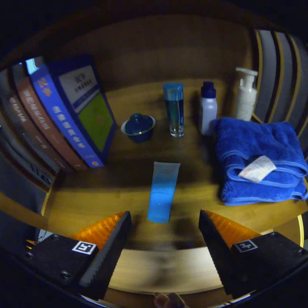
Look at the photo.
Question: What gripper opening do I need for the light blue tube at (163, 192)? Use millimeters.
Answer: Approximately 38 millimeters.

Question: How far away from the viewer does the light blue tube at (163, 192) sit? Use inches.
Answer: I'd estimate 8.7 inches.

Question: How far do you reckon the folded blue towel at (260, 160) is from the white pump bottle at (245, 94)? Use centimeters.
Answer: Just about 17.4 centimeters.

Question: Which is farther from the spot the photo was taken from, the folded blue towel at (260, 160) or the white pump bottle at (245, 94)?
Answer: The white pump bottle sits farther back.

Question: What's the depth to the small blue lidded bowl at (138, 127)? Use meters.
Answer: Roughly 0.276 meters from the viewpoint.

